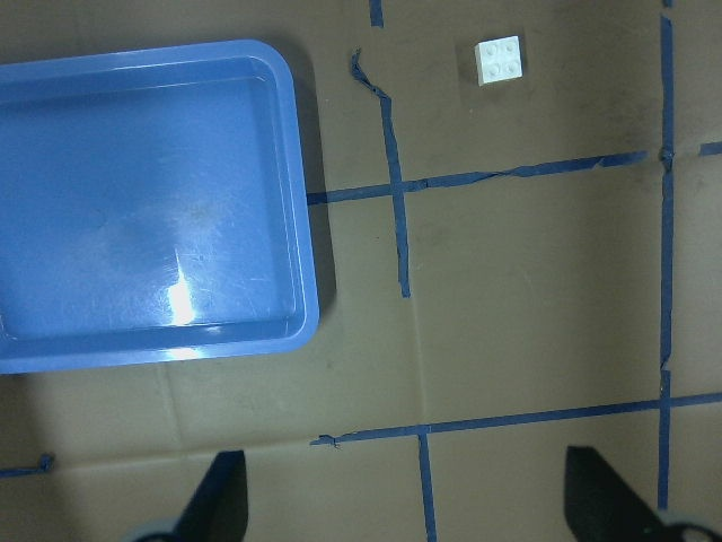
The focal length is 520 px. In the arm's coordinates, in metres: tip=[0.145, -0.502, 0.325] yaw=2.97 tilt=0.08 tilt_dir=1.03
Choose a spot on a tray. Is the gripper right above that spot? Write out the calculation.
Tray: pixel (156, 243)
Going straight down, the gripper lands at: (387, 274)
Offset right in the image ≈ -0.214 m
Offset up in the image ≈ 0.032 m
Image right, in the arm's axes = (cos(yaw), sin(yaw)) = (cos(2.97), sin(2.97)) = (-0.985, 0.171)
Image up, in the arm's axes = (-sin(yaw), cos(yaw)) = (-0.171, -0.985)
Move = offset right × image right + offset up × image up = -0.214 × (-0.985, 0.171) + 0.032 × (-0.171, -0.985) = (0.205, -0.068) m
New position = tip + move = (0.145, -0.502) + (0.205, -0.068) = (0.350, -0.570) m
Distance to move = √(0.205² + (-0.068)²) = 0.216 m
Lined up (within 0.02 m)? 0.216 ≥ 0.02, so no
